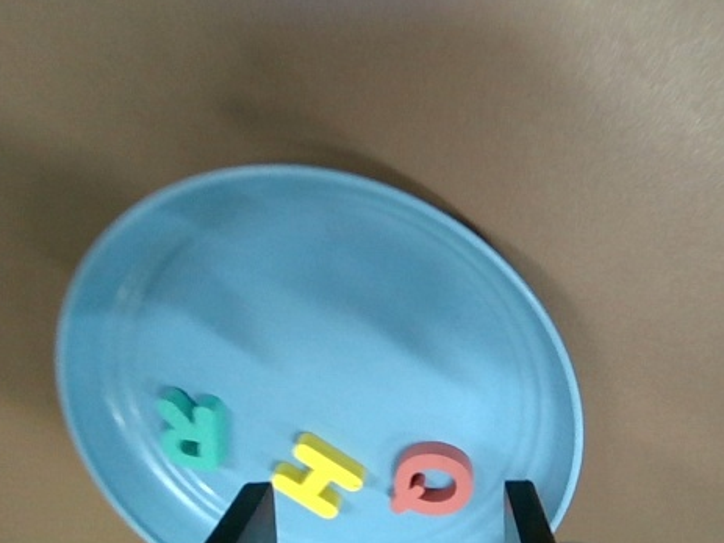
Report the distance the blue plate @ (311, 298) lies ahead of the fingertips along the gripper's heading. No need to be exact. 7 centimeters.
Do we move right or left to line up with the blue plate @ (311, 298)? Left.
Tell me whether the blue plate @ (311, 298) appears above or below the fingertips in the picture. Above.
